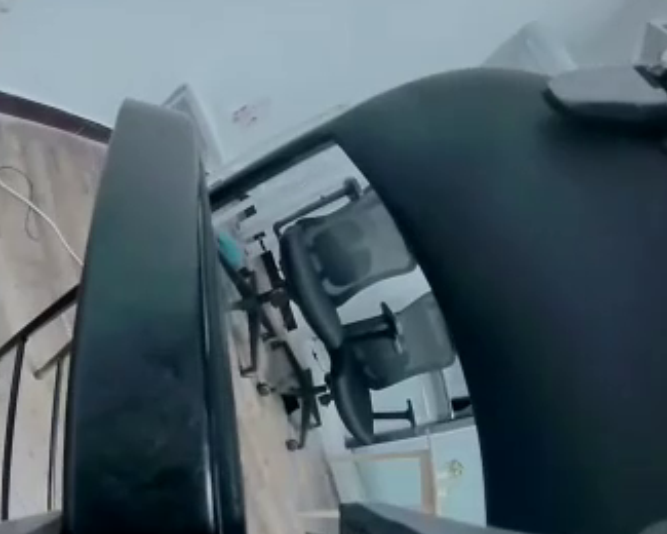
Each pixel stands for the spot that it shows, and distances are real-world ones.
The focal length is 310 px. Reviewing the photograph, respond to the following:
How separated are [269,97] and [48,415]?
130.5cm

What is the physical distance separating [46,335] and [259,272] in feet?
4.863

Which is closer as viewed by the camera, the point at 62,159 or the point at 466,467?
the point at 62,159

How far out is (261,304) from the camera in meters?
1.451

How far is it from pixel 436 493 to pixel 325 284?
120.9cm

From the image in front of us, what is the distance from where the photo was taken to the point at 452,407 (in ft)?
7.737

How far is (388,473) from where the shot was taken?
7.659 feet

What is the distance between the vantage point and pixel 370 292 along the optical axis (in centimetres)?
210.5

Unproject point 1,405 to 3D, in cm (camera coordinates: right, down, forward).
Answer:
(-67.2, 24.3, 34.3)

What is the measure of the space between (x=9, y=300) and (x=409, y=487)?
116.75 inches

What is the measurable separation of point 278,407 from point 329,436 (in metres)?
0.814

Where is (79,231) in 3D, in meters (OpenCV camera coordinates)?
(-0.765, -0.168, 0.774)

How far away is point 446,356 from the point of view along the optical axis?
6.352ft

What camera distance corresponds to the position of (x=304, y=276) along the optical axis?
119.4cm

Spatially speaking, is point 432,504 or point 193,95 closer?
point 193,95

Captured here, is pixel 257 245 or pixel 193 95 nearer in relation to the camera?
pixel 193 95

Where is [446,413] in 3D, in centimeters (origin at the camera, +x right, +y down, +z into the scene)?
(94.1, 106.9, 230.4)

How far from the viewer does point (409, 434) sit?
7.257ft

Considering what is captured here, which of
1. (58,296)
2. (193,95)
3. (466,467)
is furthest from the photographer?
(466,467)

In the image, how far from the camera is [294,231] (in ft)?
3.908

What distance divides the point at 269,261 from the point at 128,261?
6.705ft

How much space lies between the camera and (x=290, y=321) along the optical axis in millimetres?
2138

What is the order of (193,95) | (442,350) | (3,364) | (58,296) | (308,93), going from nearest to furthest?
1. (3,364)
2. (58,296)
3. (193,95)
4. (308,93)
5. (442,350)
